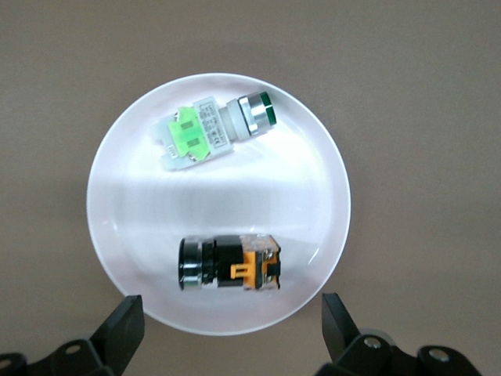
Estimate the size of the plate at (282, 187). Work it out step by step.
Physical span ≈ 18.2 cm
Edge pixels: (87, 204), (349, 204)
Span in the image = 349 - 87 = 262 px
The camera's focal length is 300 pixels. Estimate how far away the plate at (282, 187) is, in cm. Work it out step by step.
Distance = focal length · physical span / span in the image = 300 · 18.2 / 262 = 20.8 cm
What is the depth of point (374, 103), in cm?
22.0
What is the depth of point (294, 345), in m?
0.238
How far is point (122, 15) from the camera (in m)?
0.217
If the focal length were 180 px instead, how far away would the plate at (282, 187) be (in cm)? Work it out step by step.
Distance = focal length · physical span / span in the image = 180 · 18.2 / 262 = 12.5 cm
